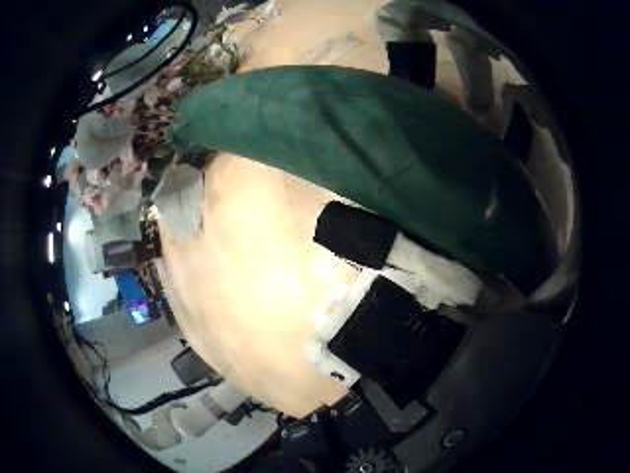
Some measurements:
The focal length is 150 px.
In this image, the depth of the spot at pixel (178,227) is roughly 13.9 centimetres.
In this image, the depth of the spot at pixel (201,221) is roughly 12.3 centimetres.
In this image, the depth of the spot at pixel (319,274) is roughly 6.8 centimetres.
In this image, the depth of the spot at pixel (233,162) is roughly 8.9 centimetres.
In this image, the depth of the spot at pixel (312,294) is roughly 7.2 centimetres.
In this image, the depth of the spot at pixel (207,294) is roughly 14.5 centimetres.
